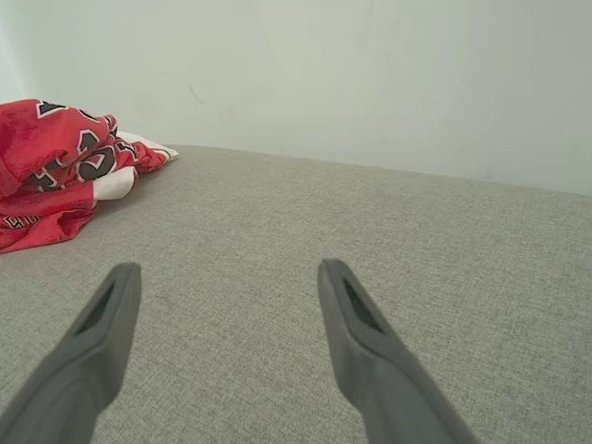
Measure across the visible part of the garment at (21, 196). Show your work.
Physical size ≈ 12.3 cm
Edges: (18, 249), (28, 100)
Size in the image = √((28 − 18)² + (249 − 100)²) = 149 px
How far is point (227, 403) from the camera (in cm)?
19.9
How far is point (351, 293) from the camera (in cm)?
9.7
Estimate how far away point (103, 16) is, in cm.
79.1
